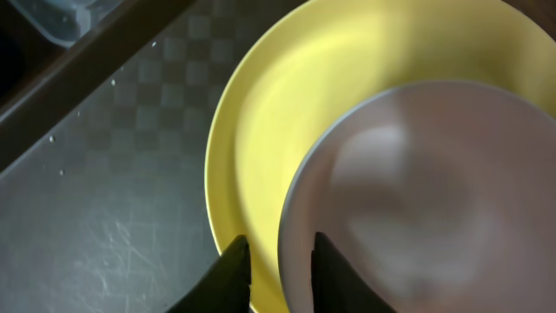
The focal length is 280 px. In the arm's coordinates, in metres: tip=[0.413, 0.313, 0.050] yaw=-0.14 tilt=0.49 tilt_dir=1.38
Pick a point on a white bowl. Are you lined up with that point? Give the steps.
White bowl: pixel (417, 191)
Spot straight below the gripper: (274, 256)
Gap right in the picture ≈ 0.065 m
Gap up in the picture ≈ 0.021 m
Picture right, in the arm's axes = (cos(yaw), sin(yaw)) = (cos(-0.14), sin(-0.14)) = (0.990, -0.140)
Picture up, in the arm's axes = (-sin(yaw), cos(yaw)) = (0.140, 0.990)
Move = gap right · picture right + gap up · picture up = 0.065 · (0.990, -0.140) + 0.021 · (0.140, 0.990) = (0.067, 0.012) m
New position = tip + move = (0.413, 0.313) + (0.067, 0.012) = (0.480, 0.325) m
Length of the move = √(0.067² + 0.012²) = 0.068 m
Lined up (within 0.02 m)? 0.068 ≥ 0.02, so no
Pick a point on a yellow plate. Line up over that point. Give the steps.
Yellow plate: pixel (260, 113)
Spot straight below the gripper: (274, 256)
Gap right in the picture ≈ -0.006 m
Gap up in the picture ≈ 0.059 m
Picture right, in the arm's axes = (cos(yaw), sin(yaw)) = (cos(-0.14), sin(-0.14)) = (0.990, -0.140)
Picture up, in the arm's axes = (-sin(yaw), cos(yaw)) = (0.140, 0.990)
Move = gap right · picture right + gap up · picture up = -0.006 · (0.990, -0.140) + 0.059 · (0.140, 0.990) = (0.002, 0.059) m
New position = tip + move = (0.413, 0.313) + (0.002, 0.059) = (0.415, 0.372) m
Length of the move = √(0.002² + 0.059²) = 0.059 m
Lined up already (within 0.02 m)? 0.059 ≥ 0.02, so no
